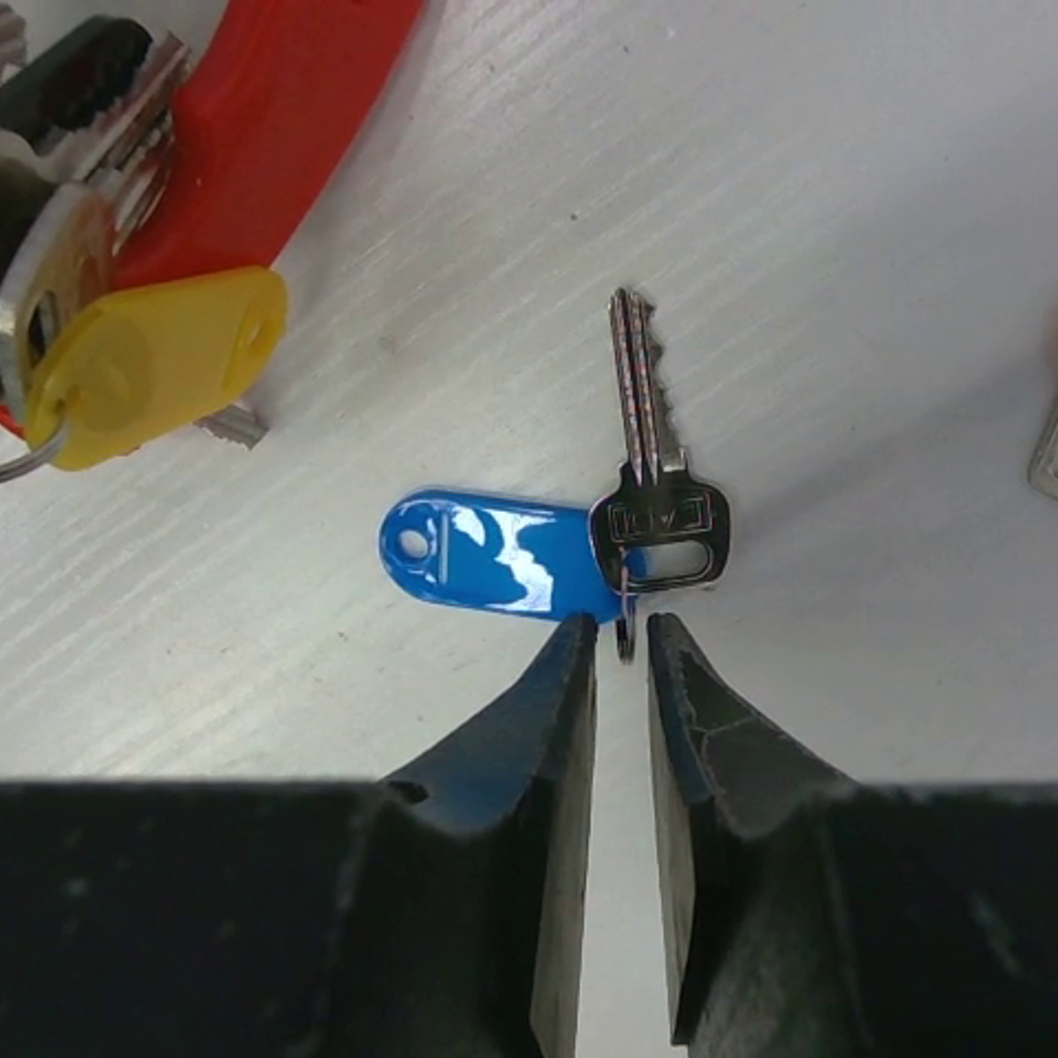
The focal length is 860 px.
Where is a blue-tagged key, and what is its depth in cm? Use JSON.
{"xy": [459, 549], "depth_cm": 15.7}
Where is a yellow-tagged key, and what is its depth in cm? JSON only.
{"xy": [155, 358], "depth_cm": 10.2}
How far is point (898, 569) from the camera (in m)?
0.154
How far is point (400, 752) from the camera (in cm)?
18.0
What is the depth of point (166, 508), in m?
0.160
